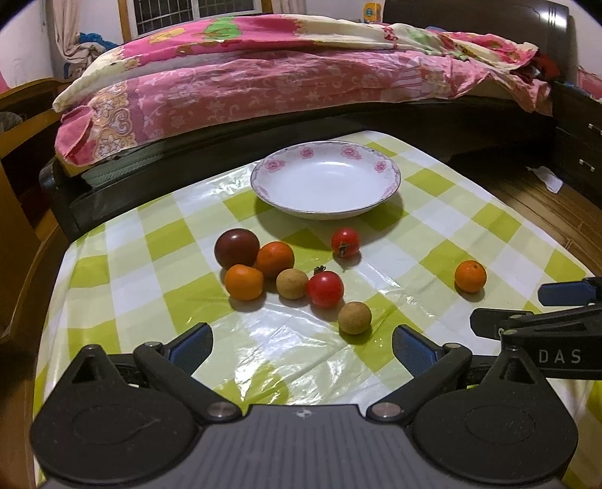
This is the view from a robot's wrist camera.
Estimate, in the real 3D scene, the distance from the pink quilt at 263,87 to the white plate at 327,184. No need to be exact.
approx. 19 centimeters
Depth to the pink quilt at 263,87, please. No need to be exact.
approx. 36 centimeters
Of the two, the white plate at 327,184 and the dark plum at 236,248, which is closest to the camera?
the dark plum
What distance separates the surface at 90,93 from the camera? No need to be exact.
approx. 28 centimeters
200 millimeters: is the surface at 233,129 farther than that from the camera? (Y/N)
Y
